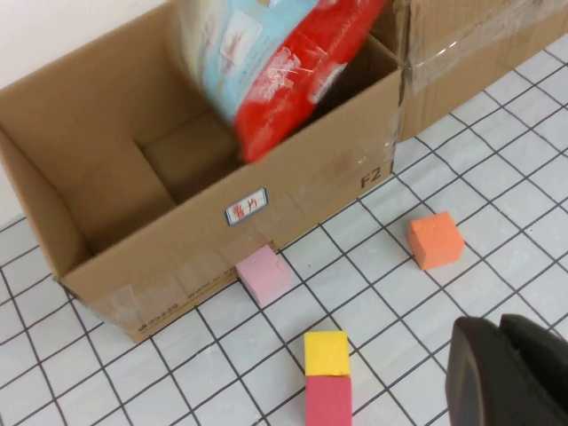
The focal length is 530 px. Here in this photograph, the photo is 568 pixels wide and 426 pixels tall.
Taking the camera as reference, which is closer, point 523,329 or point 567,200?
point 523,329

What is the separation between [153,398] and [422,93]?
370 mm

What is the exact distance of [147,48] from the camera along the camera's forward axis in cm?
51.9

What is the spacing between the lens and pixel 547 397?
0.265ft

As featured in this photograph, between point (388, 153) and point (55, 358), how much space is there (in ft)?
1.213

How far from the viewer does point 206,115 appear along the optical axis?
1.995ft

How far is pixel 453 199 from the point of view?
0.539 metres

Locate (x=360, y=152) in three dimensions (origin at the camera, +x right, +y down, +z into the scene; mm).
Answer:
(72, -61, 479)

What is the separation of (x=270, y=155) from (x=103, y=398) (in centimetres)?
26.8

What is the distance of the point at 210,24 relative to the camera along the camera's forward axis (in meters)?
0.403

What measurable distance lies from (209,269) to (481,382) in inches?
15.46

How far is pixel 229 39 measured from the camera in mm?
393

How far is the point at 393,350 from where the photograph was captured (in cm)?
47.0

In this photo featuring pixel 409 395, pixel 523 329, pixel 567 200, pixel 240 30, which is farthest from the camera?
pixel 567 200

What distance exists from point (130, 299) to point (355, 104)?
23.5 cm

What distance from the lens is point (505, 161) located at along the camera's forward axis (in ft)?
1.817

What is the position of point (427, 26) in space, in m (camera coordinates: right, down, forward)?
(0.117, -0.154, 0.430)

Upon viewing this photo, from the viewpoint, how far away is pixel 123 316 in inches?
17.35

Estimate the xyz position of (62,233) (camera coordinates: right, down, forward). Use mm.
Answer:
(-185, 12, 458)

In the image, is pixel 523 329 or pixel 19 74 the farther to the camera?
pixel 19 74

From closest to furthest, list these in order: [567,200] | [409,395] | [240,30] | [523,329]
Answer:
[523,329], [240,30], [409,395], [567,200]

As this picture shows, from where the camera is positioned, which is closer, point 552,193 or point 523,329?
point 523,329

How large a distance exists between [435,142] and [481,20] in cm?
13.9
